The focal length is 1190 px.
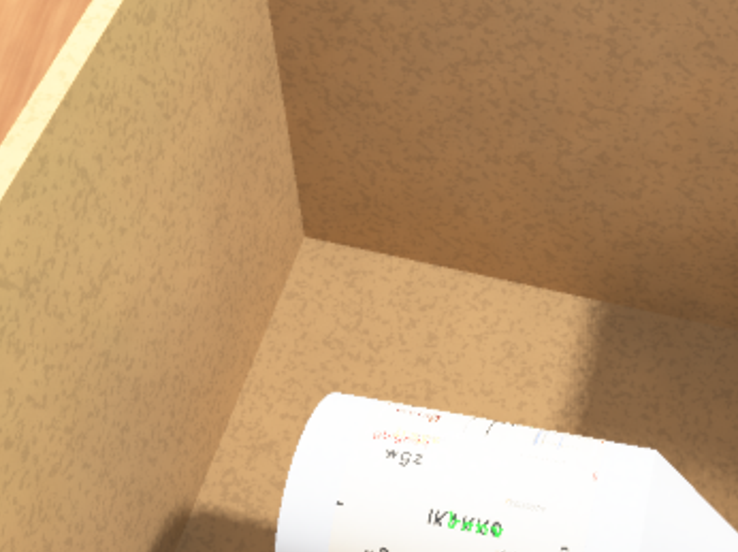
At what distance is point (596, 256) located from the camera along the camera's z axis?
486mm

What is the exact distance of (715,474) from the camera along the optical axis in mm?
462

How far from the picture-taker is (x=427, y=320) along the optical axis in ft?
1.670

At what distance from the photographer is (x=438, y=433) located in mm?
332

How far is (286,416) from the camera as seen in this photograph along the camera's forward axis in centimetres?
48.7

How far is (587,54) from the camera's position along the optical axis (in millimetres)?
396

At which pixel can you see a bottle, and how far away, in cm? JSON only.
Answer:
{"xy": [519, 546], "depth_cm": 30.8}

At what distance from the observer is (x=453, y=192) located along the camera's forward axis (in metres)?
0.479

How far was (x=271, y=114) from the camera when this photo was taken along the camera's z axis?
0.454 meters
